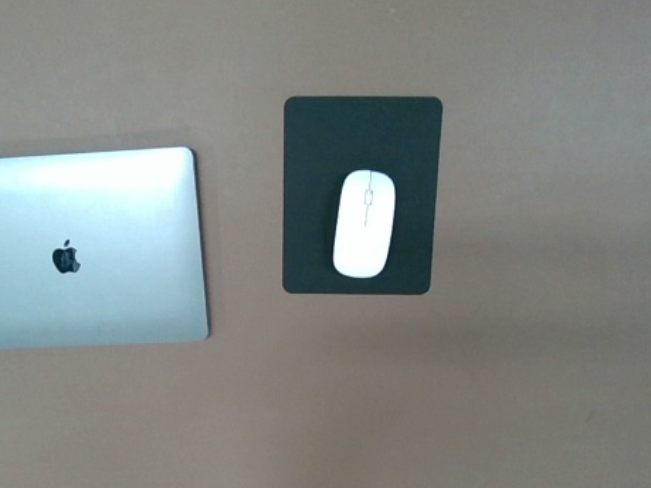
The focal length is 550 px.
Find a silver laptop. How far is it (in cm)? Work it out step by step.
Location: (61, 251)
Endpoints: (55, 154), (67, 346)
Apparent span = sqrt((67 - 55)^2 + (346 - 154)^2) = 192 px
Real span: about 21.3 cm
Distance from the camera = focal length * real span / apparent span = 550 * 21.3 / 192 = 61.0 cm
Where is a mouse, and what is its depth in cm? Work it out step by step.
Location: (369, 195)
Endpoints: (358, 277), (371, 171)
Apparent span = sqrt((371 - 358)^2 + (277 - 171)^2) = 107 px
Real span: about 11.1 cm
Distance from the camera = focal length * real span / apparent span = 550 * 11.1 / 107 = 57.1 cm
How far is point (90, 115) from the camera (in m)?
0.58
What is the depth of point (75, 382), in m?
0.65
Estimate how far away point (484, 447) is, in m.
0.67
